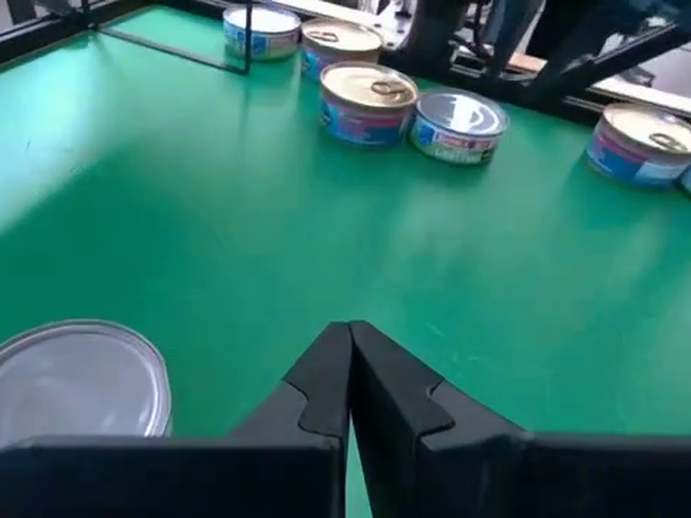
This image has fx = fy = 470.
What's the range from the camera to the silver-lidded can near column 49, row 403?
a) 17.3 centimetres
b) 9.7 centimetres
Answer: a
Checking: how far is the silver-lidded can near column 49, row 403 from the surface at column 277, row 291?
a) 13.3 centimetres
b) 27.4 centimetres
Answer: a
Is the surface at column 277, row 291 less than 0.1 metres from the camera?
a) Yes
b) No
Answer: b
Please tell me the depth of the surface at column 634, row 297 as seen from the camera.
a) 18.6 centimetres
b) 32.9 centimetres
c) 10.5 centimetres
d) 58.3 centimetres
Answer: b
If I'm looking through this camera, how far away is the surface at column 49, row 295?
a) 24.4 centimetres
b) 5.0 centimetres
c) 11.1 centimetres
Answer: a
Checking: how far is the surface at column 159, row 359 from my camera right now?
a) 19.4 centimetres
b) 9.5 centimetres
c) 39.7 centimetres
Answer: a
